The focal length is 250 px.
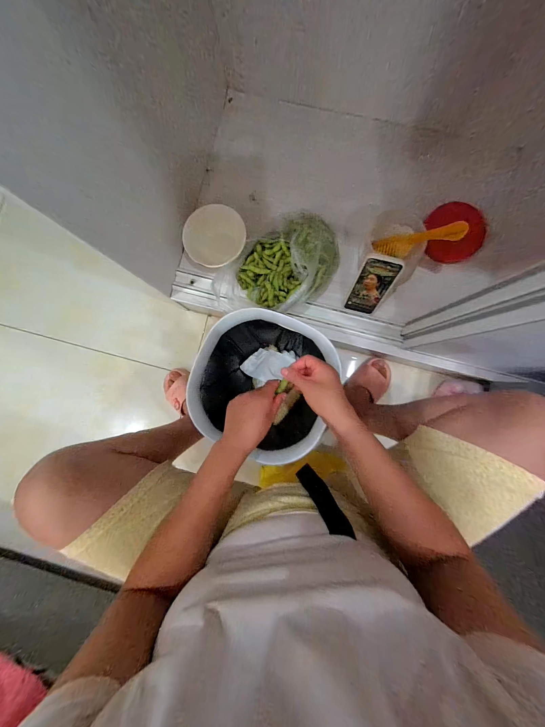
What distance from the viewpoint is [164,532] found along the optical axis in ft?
1.102

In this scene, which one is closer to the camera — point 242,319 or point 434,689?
point 434,689

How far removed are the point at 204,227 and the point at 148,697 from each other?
73.1 centimetres

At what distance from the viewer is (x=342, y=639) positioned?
19.4 cm

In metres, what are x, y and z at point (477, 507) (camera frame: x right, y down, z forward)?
(0.269, 0.188, 0.324)

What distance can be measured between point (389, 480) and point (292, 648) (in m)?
0.208

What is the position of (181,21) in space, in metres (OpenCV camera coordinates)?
(-0.195, -0.732, 0.530)

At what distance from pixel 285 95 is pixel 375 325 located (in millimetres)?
633

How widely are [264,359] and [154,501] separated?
1.226ft

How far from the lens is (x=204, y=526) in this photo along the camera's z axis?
0.326m

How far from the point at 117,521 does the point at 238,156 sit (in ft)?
2.909

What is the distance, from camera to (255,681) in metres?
0.180

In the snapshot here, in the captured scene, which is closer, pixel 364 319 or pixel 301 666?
pixel 301 666

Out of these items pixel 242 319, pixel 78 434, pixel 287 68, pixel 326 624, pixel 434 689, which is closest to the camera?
pixel 434 689

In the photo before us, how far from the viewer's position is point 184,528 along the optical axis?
0.324 m

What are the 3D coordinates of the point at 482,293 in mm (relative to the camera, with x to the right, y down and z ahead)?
(323, -108, 380)

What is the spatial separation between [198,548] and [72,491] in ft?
0.789

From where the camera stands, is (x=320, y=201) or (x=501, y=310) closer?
(x=501, y=310)

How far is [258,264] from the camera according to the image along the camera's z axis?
0.604m

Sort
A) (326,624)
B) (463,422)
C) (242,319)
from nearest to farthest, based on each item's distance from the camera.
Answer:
(326,624) < (463,422) < (242,319)

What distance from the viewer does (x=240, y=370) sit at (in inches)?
24.32

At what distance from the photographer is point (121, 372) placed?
94.2cm

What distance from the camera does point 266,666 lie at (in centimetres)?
18.7
